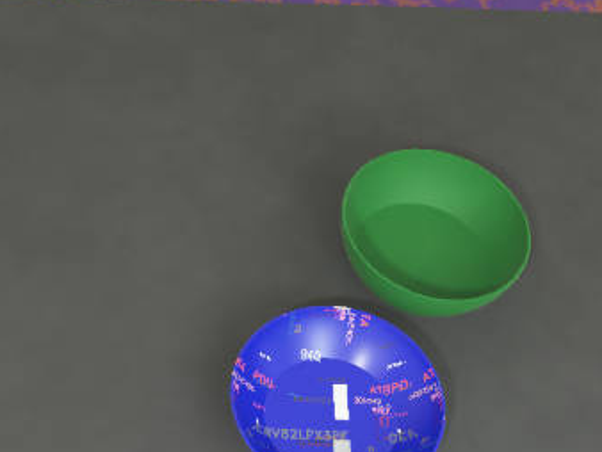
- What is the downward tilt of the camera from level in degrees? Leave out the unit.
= 50
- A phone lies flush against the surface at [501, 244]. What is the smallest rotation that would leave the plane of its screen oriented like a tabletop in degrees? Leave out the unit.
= 63
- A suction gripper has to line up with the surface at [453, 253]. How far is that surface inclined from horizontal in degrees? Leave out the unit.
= 0
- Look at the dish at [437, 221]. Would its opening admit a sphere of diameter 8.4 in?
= No
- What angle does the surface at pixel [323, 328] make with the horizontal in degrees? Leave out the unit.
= 49
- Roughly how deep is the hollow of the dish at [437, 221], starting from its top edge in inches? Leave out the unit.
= 1.5
